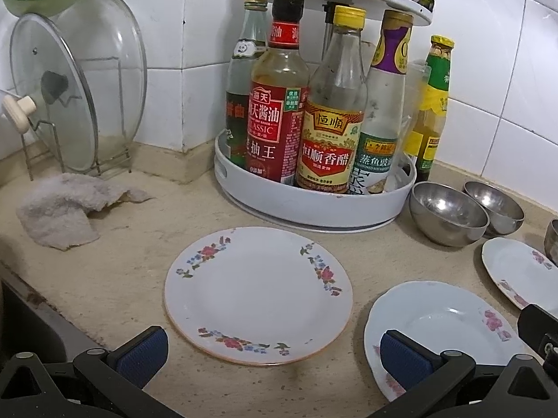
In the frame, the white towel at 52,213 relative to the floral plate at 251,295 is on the left.
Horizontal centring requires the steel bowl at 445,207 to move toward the left.
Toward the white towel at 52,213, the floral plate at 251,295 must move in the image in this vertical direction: up.
